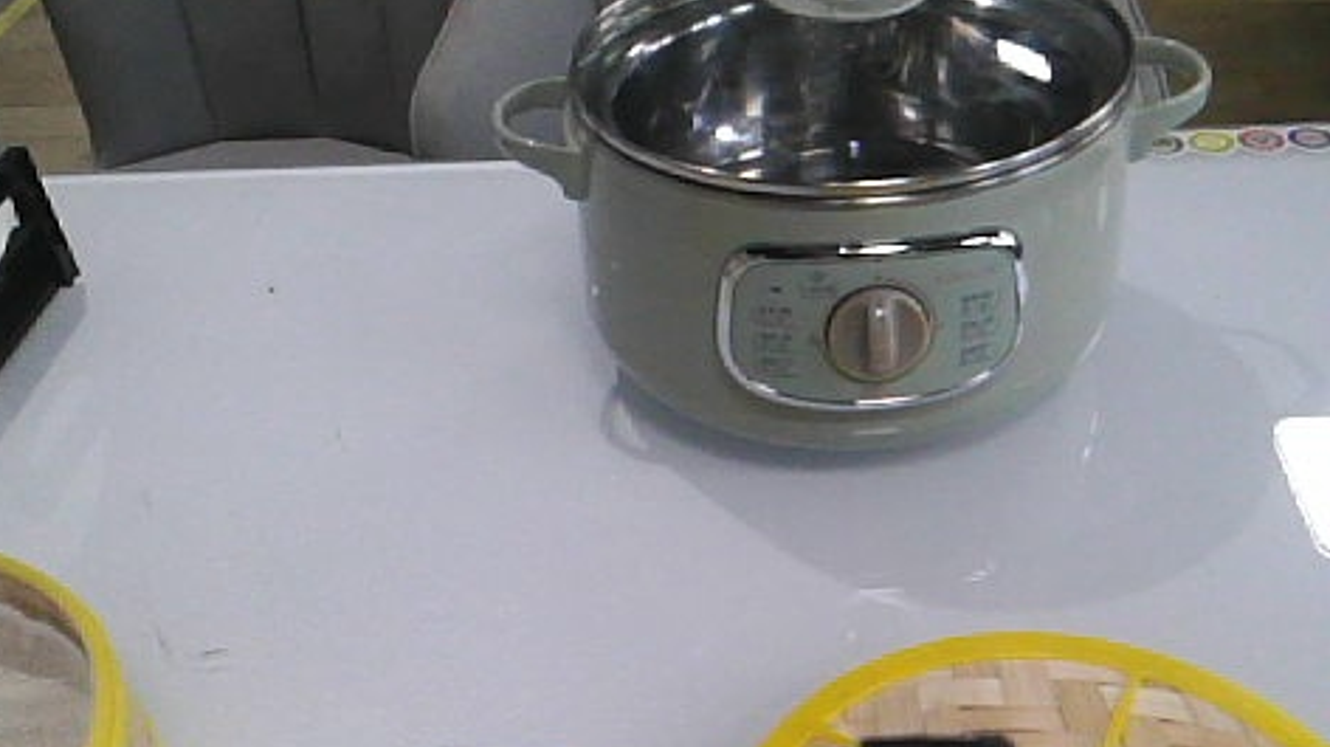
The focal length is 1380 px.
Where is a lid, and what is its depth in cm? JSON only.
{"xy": [736, 43], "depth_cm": 58.7}
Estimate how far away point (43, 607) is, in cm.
49.1
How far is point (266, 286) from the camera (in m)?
0.744
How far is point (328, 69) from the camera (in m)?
1.444
